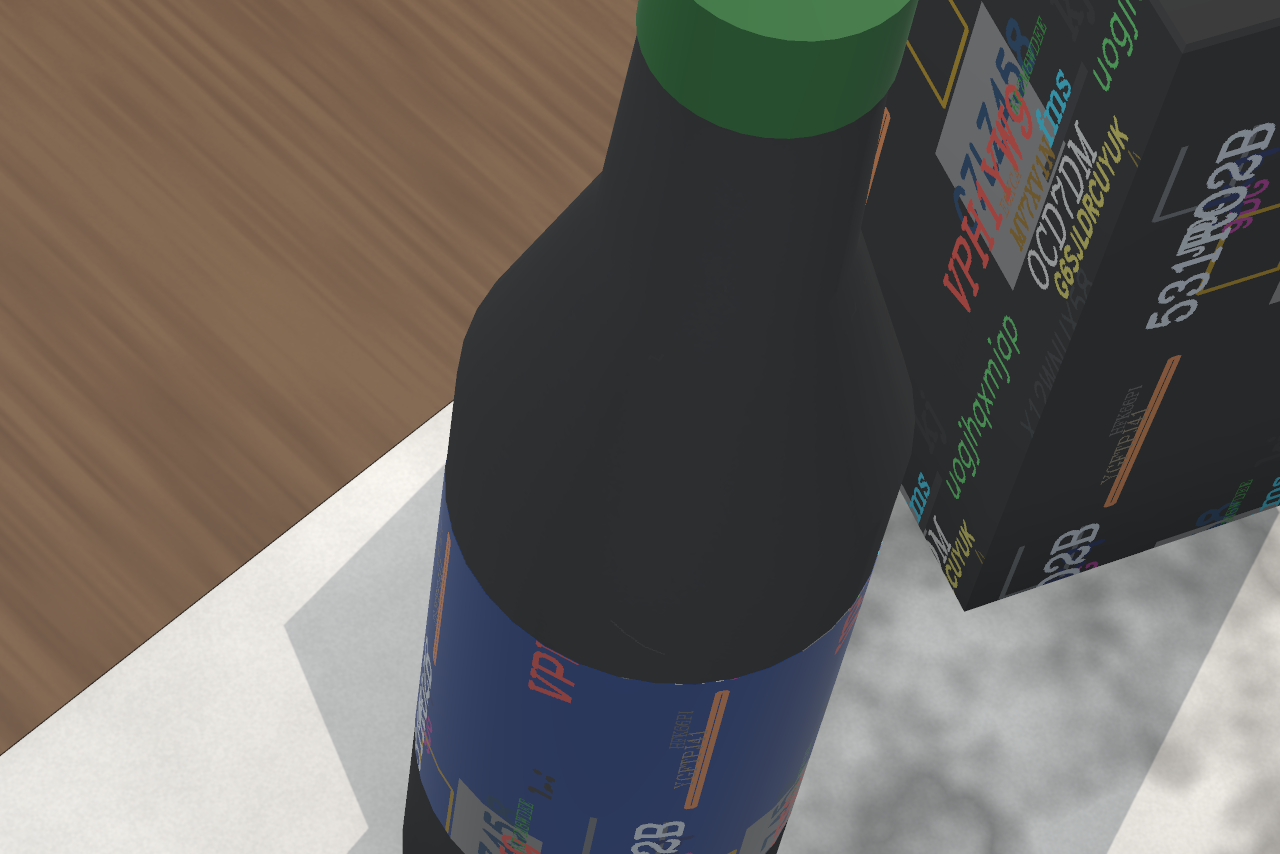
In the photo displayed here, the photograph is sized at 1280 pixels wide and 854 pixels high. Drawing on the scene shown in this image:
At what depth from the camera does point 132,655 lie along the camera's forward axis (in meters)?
0.57

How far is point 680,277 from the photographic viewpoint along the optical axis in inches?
15.62

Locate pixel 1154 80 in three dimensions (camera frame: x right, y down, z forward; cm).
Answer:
(7.1, -4.8, 47.0)

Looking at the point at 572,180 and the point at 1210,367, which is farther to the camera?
the point at 572,180

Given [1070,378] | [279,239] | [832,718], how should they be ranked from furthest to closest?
[279,239], [832,718], [1070,378]

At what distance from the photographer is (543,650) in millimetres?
450

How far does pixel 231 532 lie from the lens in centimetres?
58.4

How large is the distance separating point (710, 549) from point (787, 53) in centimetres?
8.4

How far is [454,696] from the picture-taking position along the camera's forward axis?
1.586 feet

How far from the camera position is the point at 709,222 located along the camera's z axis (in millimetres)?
387

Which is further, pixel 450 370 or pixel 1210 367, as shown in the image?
pixel 450 370

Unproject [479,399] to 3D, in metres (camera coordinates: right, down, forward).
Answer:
(-0.020, -0.003, 0.434)

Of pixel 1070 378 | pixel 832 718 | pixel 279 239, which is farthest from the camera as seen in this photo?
pixel 279 239

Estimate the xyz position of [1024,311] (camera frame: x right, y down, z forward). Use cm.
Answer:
(6.0, -1.8, 53.2)

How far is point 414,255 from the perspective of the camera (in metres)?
0.62

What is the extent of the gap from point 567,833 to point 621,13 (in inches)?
8.43

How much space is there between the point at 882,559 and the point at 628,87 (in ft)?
0.73

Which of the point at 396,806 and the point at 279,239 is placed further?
the point at 279,239

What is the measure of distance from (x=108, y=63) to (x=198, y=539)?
10.3 centimetres

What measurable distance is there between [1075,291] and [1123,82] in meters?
0.04

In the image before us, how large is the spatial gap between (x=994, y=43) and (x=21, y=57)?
8.09 inches

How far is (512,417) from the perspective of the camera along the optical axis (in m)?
0.43

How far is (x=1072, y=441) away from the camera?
0.55 meters
